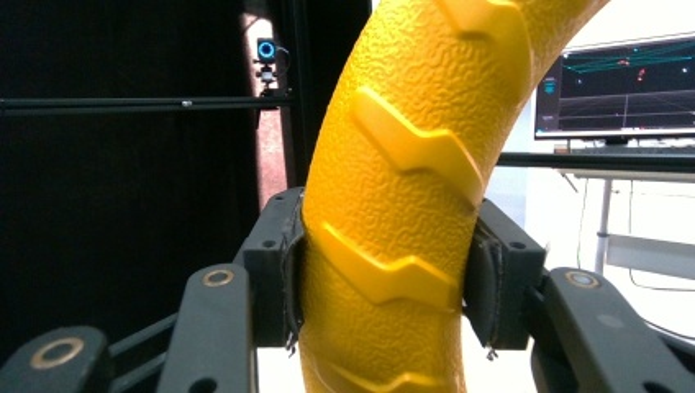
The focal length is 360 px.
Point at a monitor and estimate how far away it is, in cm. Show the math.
Position in the image: (617, 89)
Edges: (611, 44), (618, 140)
Apparent size = sqrt((618 - 611)^2 + (140 - 44)^2) = 96 px
Physical size ≈ 35.3 cm
Distance = focal length * physical size / apparent size = 360 * 35.3 / 96 = 132.4 cm
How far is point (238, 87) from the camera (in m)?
1.358
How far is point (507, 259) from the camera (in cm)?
7.3
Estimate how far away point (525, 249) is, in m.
0.073
